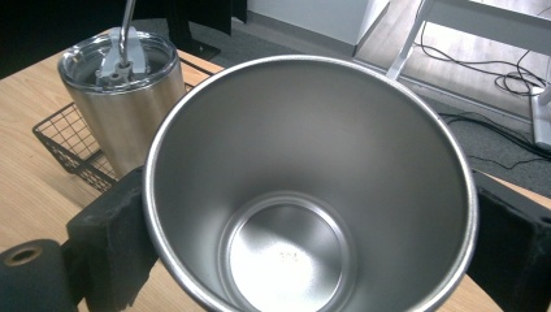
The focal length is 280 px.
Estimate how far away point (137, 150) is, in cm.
24.5
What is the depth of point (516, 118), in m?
1.471
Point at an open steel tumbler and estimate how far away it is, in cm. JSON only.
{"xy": [306, 195], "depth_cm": 12.2}
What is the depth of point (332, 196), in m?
0.116
